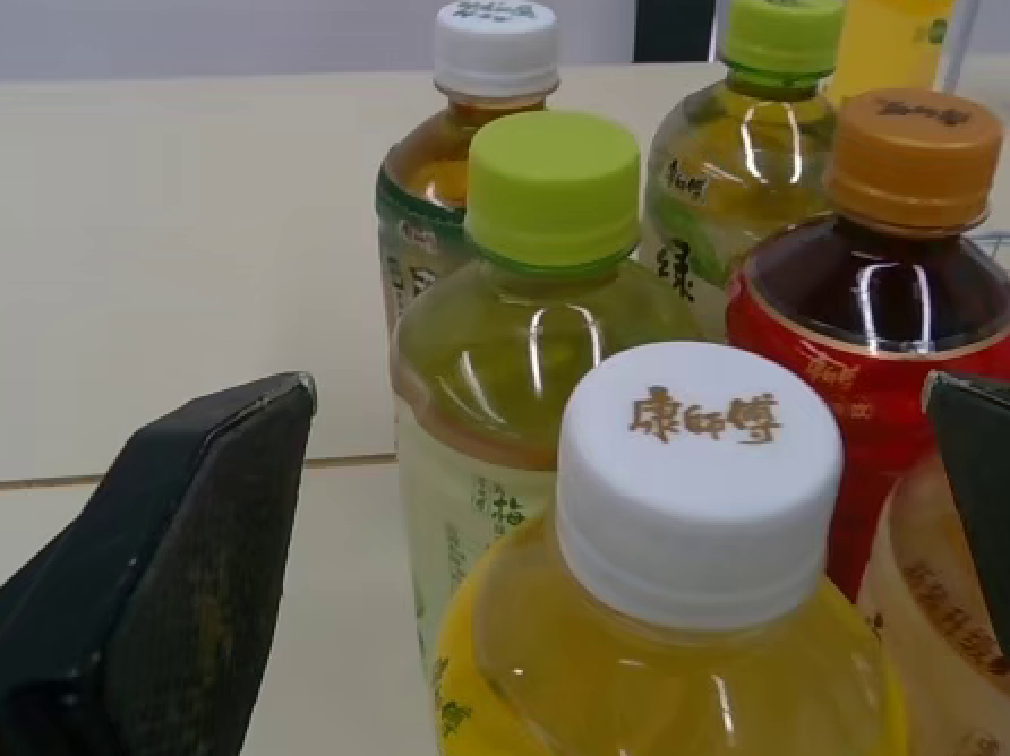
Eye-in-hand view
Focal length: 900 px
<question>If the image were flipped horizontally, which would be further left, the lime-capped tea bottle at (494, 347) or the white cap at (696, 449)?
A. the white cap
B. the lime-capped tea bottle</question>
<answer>A</answer>
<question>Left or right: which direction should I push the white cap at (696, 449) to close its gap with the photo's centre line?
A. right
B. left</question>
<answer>B</answer>
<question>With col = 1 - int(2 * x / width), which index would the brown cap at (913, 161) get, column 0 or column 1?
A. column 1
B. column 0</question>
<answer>B</answer>
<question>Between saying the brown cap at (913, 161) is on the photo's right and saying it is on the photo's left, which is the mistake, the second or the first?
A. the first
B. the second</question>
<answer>B</answer>
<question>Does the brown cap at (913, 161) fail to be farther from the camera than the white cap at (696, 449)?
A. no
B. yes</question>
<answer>A</answer>
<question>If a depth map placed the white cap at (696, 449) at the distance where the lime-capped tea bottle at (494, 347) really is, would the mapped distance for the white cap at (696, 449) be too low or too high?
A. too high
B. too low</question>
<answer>A</answer>
